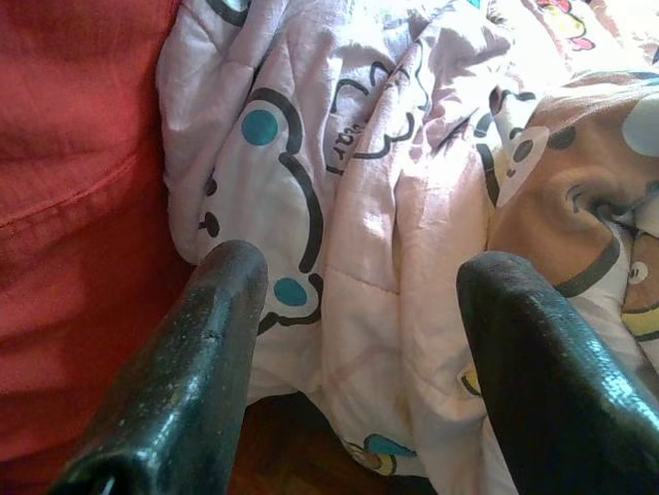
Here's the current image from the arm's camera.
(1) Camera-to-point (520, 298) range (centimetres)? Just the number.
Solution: 8
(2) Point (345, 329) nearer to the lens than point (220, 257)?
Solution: no
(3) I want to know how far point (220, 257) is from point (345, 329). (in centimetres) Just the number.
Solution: 22
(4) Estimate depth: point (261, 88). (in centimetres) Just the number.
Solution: 29
